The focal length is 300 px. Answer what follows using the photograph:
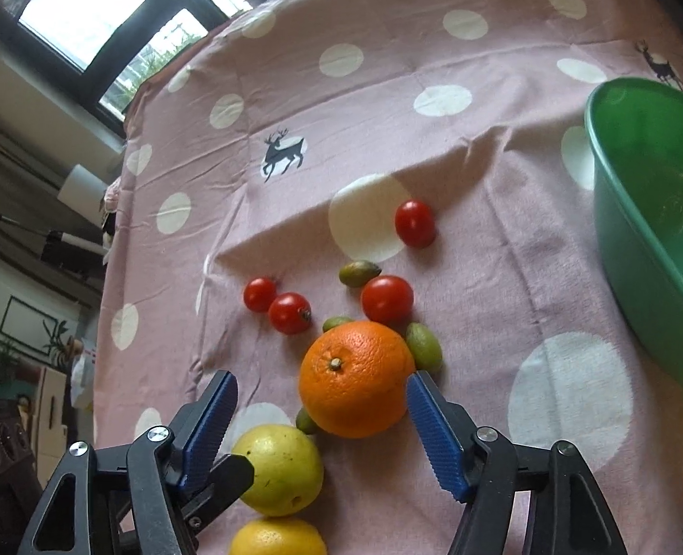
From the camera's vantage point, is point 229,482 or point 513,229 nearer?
point 229,482

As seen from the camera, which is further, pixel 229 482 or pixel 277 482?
pixel 277 482

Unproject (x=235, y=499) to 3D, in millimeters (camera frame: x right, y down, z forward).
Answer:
(-43, 91, 92)

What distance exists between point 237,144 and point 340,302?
0.314 metres

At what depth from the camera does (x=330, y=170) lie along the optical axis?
0.270 meters

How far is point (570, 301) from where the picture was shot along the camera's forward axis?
11.2 cm

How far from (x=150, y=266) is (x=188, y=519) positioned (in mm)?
385

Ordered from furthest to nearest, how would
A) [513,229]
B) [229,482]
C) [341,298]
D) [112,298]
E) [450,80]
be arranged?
[112,298]
[450,80]
[341,298]
[513,229]
[229,482]

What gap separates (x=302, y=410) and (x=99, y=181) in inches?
46.35

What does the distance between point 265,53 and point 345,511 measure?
572 millimetres

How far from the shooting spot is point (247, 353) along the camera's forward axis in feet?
0.749

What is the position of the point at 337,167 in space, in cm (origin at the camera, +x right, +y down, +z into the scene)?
(-0.3, -10.4, 26.9)

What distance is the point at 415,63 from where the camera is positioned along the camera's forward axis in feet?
1.021

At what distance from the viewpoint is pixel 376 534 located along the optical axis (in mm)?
118

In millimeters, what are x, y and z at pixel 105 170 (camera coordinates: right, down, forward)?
(-1009, -493, 931)

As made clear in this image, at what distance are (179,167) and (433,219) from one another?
410mm

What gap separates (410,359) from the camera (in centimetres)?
14.0

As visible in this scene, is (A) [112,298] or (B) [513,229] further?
(A) [112,298]

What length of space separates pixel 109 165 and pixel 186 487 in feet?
4.610

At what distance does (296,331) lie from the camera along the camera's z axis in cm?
20.9

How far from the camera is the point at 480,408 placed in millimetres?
131

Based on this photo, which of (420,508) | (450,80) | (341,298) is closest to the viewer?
(420,508)

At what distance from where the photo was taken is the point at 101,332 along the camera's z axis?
33.7 centimetres
